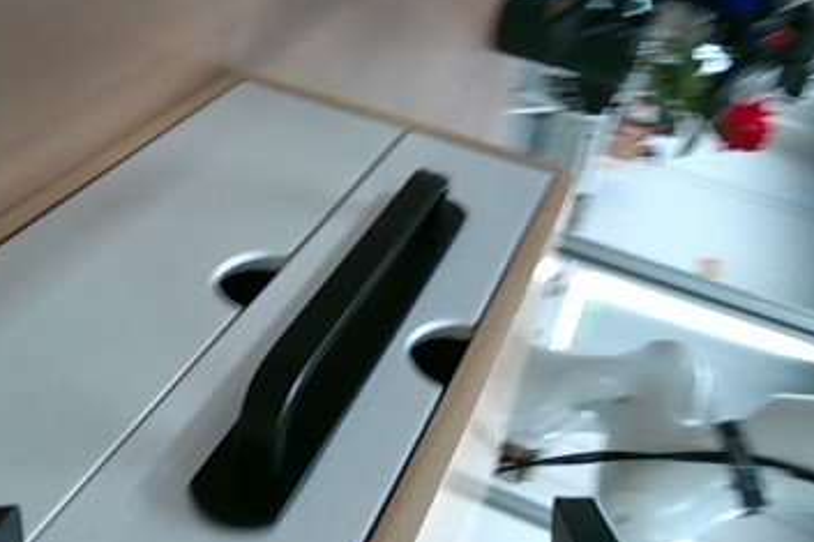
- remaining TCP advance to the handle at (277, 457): 9.5 centimetres
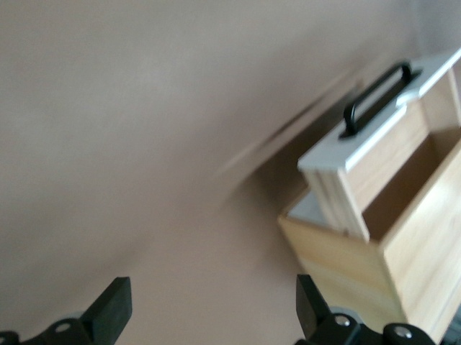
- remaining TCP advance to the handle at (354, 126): 21.8 centimetres
